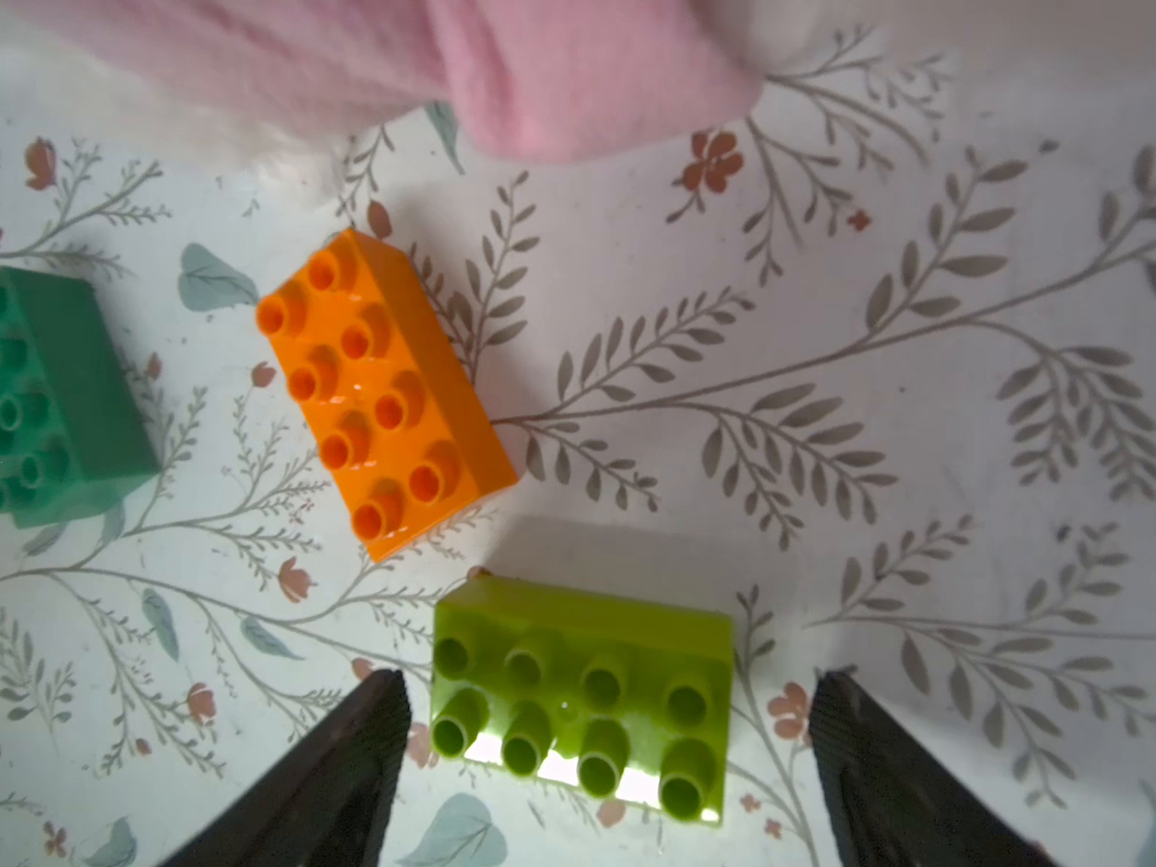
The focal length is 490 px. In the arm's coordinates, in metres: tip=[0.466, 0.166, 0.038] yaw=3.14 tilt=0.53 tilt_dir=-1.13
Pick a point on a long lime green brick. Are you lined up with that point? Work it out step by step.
Long lime green brick: at (579, 686)
Spot straight below the gripper: (615, 698)
Gap right in the picture ≈ -0.007 m
Gap up in the picture ≈ 0.001 m
Picture right, in the arm's axes = (cos(yaw), sin(yaw)) = (cos(3.14), sin(3.14)) = (-1.000, 0.002)
Picture up, in the arm's axes = (-sin(yaw), cos(yaw)) = (-0.002, -1.000)
Move = gap right × picture right + gap up × picture up = -0.007 × (-1.000, 0.002) + 0.001 × (-0.002, -1.000) = (0.007, -0.001) m
New position = tip + move = (0.466, 0.166) + (0.007, -0.001) = (0.473, 0.165) m
Distance to move = √(0.007² + (-0.001)²) = 0.007 m
Lined up (within 0.02 m)? 0.007 < 0.02, so yes
